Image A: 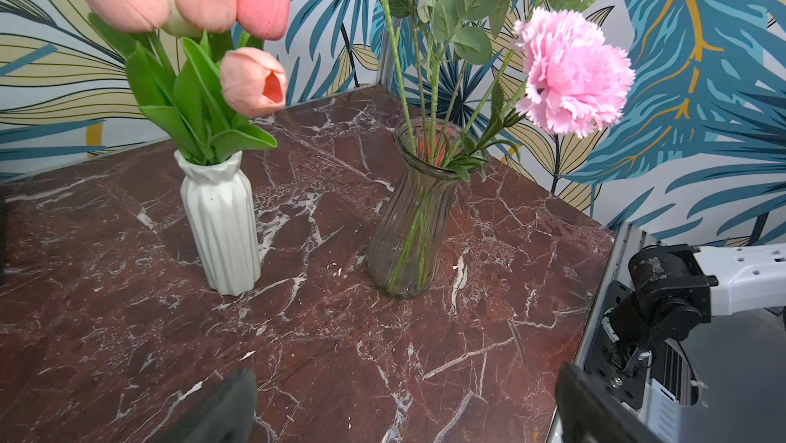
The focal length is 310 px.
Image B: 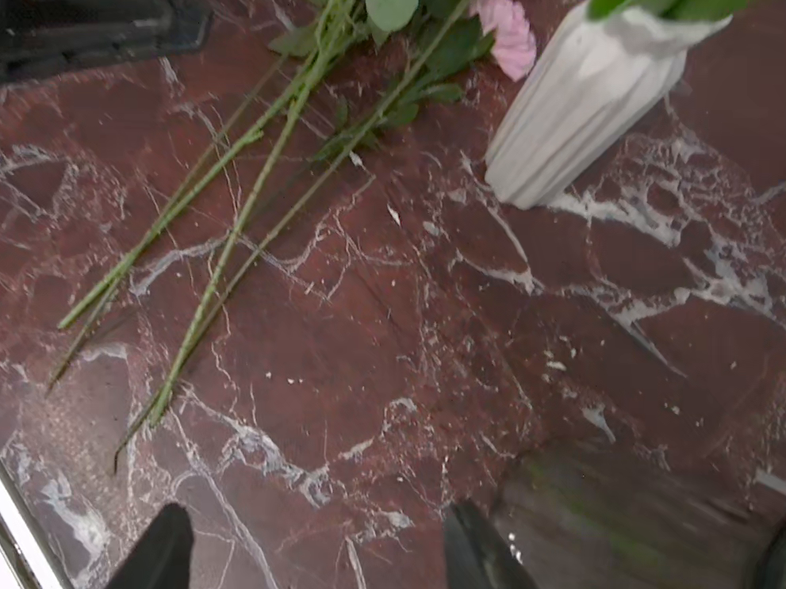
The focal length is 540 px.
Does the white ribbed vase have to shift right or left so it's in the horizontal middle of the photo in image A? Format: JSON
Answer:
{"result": "right"}
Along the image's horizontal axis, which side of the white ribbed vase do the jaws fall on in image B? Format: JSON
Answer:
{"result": "left"}
